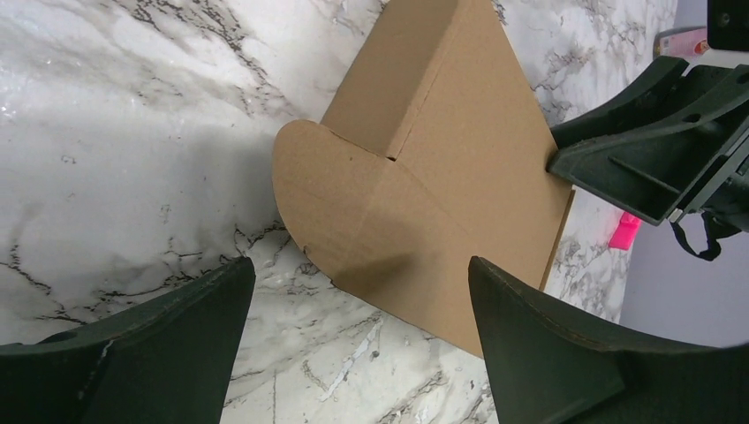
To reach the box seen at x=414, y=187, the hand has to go right.
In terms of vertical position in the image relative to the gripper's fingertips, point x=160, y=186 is further up.
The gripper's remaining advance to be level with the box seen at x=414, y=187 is 1.0 inches.
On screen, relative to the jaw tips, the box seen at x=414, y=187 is higher.
